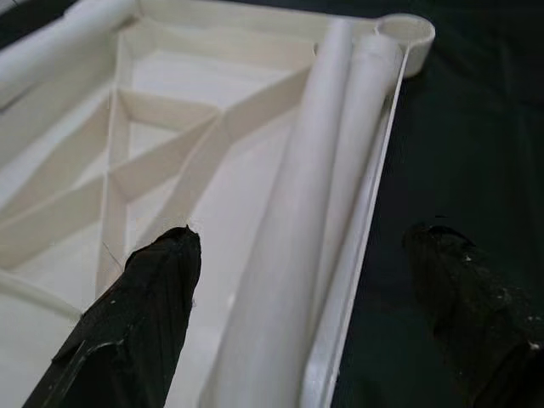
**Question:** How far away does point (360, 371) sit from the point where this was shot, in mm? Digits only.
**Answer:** 163

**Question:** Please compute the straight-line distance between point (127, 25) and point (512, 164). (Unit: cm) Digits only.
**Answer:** 36.7

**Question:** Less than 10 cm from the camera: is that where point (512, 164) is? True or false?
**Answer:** False

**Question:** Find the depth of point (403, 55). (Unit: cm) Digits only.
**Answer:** 28.5

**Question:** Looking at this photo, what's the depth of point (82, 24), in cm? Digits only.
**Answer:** 31.2

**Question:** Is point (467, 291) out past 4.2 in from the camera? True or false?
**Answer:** False

